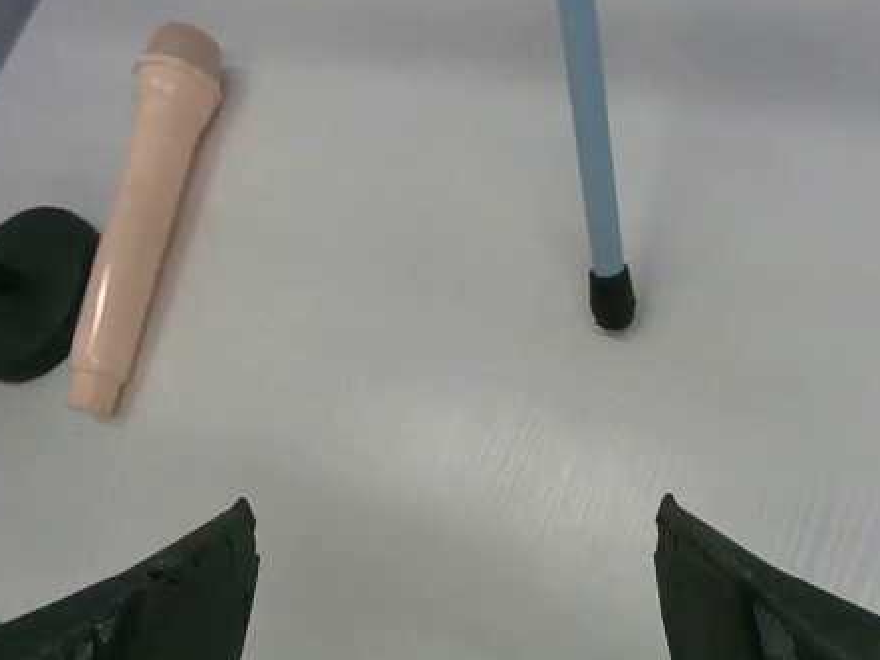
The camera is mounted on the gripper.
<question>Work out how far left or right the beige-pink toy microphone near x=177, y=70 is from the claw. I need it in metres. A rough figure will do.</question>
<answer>left by 0.17 m</answer>
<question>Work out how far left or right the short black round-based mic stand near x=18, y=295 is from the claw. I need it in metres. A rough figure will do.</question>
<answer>left by 0.27 m</answer>
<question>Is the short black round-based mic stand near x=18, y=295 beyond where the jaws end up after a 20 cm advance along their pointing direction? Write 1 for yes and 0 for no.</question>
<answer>1</answer>
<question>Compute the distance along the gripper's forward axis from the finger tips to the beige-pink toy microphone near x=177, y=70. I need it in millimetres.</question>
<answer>359 mm</answer>
